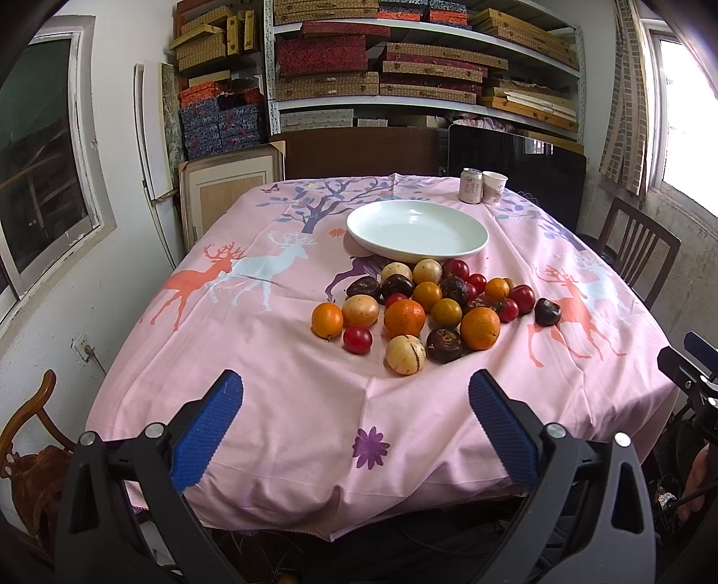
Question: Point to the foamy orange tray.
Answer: no foamy orange tray visible

Question: How far is it from pixel (214, 159) over to pixel (176, 280) (inches)? Number only.
Answer: 49.3

Question: Locate the pink deer tablecloth with one point.
Answer: (278, 404)

Question: Point to the empty white plate.
Answer: (417, 232)

Question: Which of these two is further from the camera: the drink can, pixel (245, 348)?
Answer: drink can

Question: Tell me how far into the scene pixel (160, 207) sits, measured from the camera. Give it in inches. Number only.
Answer: 48.6

Question: camera to the paper cup distance pls
Give it in inches. Number only.
Answer: 25.3

